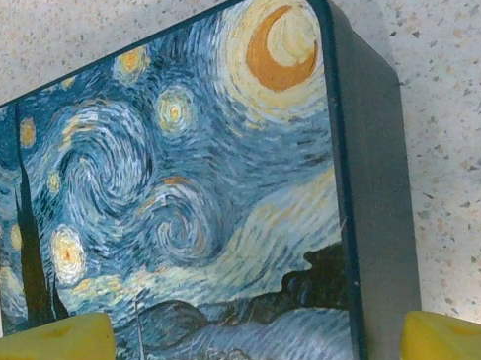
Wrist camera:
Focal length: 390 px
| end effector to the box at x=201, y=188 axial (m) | 0.028 |
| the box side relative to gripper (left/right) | left |
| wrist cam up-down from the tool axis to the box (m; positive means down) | -0.024 |
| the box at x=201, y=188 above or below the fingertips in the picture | above |
